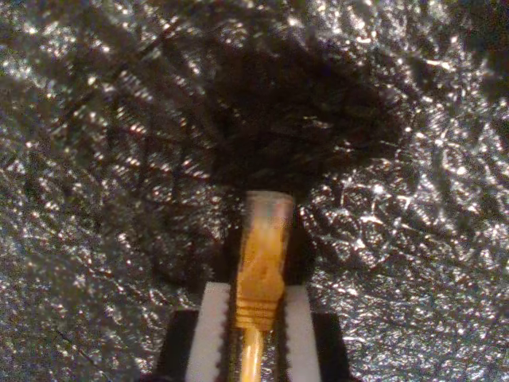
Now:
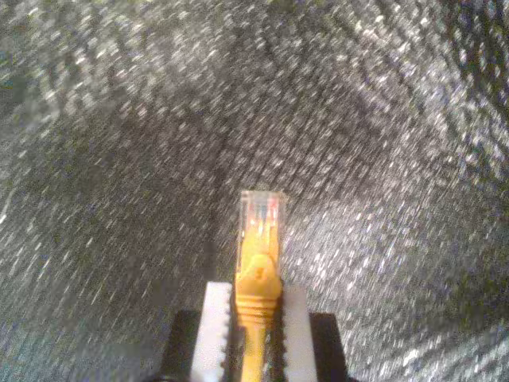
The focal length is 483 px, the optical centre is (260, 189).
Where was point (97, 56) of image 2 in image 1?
out of view
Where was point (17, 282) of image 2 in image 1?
out of view
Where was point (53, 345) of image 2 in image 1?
out of view
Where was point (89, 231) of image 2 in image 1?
out of view
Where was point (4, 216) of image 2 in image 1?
out of view
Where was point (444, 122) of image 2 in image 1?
out of view
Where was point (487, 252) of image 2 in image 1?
out of view
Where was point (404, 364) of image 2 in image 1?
out of view
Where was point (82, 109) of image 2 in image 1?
out of view
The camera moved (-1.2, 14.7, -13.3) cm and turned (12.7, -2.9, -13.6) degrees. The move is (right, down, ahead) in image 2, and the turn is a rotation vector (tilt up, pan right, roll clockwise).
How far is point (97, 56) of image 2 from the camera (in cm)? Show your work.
Match in image 1: out of view, so can't triangulate
Depth ≈ 27.1 cm
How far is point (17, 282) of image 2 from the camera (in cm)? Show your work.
Match in image 1: out of view, so can't triangulate
Depth ≈ 31.0 cm
